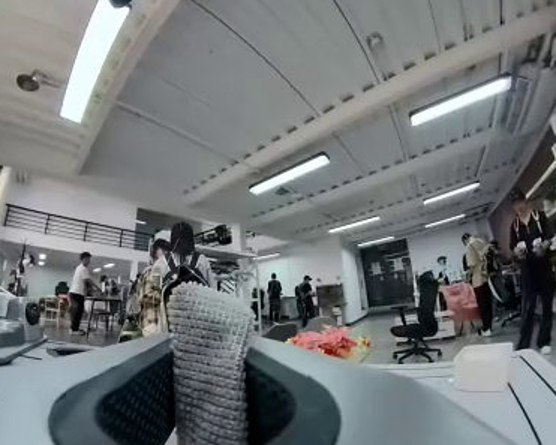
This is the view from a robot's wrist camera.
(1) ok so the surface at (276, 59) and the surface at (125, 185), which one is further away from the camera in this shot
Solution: The surface at (125, 185)
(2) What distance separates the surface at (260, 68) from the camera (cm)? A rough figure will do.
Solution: 190 centimeters
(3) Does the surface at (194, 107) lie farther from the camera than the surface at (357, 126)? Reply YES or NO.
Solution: NO
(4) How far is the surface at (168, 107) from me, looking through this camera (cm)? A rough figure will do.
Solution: 205 centimeters
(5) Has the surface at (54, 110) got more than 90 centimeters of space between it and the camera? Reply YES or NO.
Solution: YES
